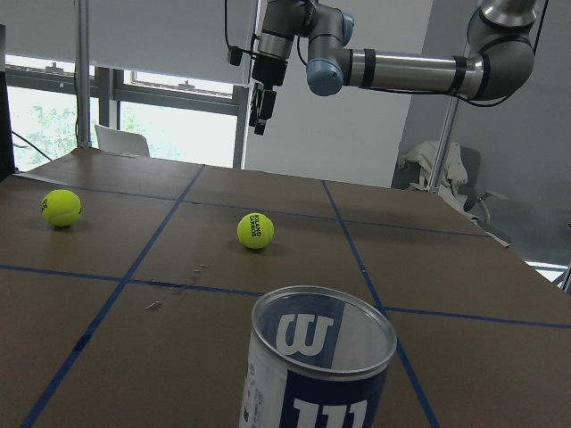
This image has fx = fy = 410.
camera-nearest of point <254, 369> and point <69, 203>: point <254, 369>
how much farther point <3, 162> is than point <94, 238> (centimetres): 32
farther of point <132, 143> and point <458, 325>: point <132, 143>
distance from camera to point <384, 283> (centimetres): 74
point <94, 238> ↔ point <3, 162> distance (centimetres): 53
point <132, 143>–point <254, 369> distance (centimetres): 203
